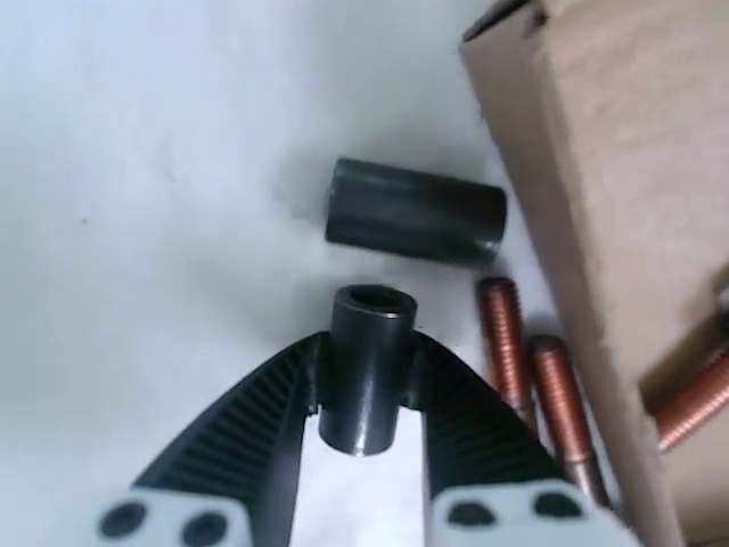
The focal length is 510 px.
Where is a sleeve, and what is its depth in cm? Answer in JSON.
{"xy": [367, 376], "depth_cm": 11.8}
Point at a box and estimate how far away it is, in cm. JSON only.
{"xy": [615, 171], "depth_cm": 12.9}
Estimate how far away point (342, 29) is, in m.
0.117
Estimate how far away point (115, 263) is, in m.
0.128
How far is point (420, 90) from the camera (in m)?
0.121
